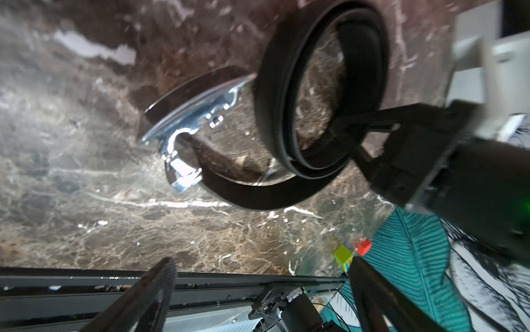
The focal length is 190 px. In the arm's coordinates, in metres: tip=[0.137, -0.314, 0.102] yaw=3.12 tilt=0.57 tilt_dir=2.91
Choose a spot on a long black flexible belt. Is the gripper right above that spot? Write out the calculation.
Long black flexible belt: at (317, 164)
Where the gripper would land: (213, 187)
Error right in the image ≈ 0.092 m
Error up in the image ≈ -0.002 m
Image right, in the arm's axes = (cos(yaw), sin(yaw)) = (cos(3.12), sin(3.12)) = (-1.000, 0.022)
Image up, in the arm's axes = (-sin(yaw), cos(yaw)) = (-0.022, -1.000)
Move = error right * image right + error up * image up = 0.092 * (-1.000, 0.022) + (-0.002) * (-0.022, -1.000) = (-0.092, 0.004) m
Goal = tip + move = (0.137, -0.314) + (-0.092, 0.004) = (0.045, -0.310) m
Distance to move = sqrt((-0.092)^2 + 0.004^2) = 0.092 m
Lined up (within 0.02 m)? 0.092 >= 0.02, so no
